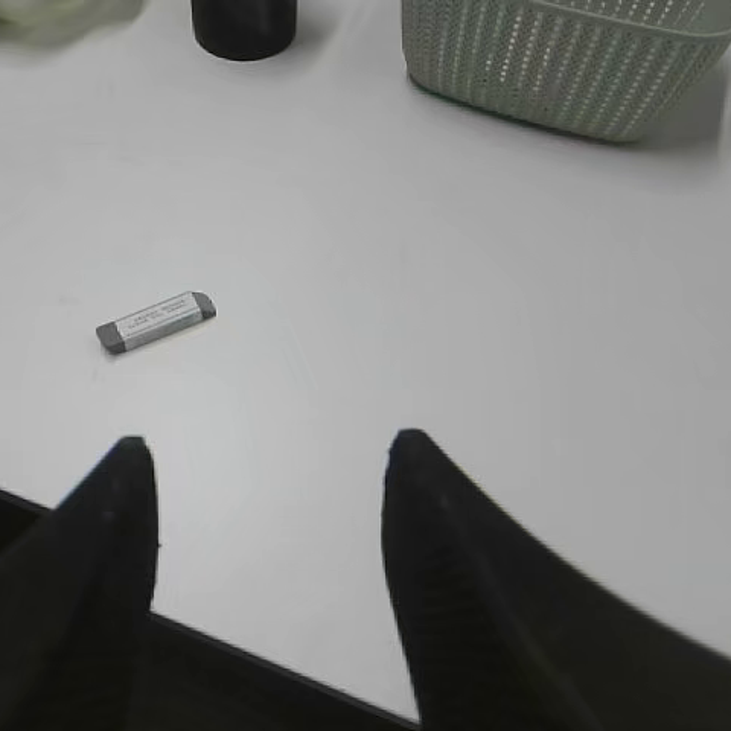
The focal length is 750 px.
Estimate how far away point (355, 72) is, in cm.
51.7
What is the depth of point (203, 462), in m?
0.350
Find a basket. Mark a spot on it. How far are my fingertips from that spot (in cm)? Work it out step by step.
Where the fingertips would meet: at (274, 493), depth ≈ 12.1 cm
Basket: at (580, 67), depth ≈ 43.5 cm
Forward = object depth - fingertip depth = 43.5 - 12.1 = 31.4 cm
Right of the fingertips ≈ 17.4 cm
Down from the fingertips ≈ -18.1 cm
Distance = √(forward² + right² + down²) = √(31.4² + 17.4² + (-18.1)²) = 40.2 cm
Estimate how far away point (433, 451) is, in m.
0.111
